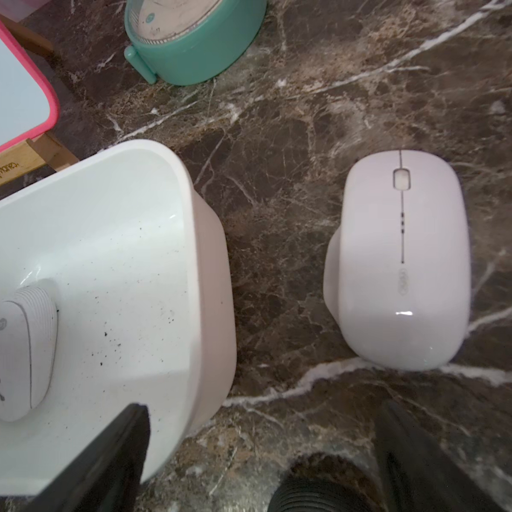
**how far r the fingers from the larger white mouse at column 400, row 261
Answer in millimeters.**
About 90 millimeters from the larger white mouse at column 400, row 261.

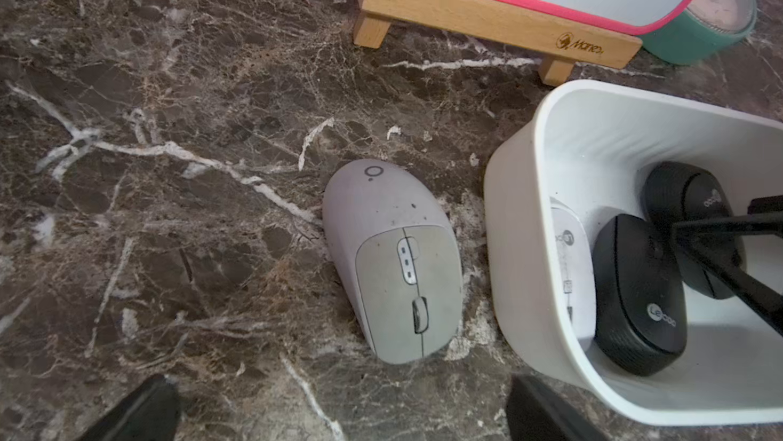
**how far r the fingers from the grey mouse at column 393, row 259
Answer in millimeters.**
About 88 millimeters from the grey mouse at column 393, row 259.

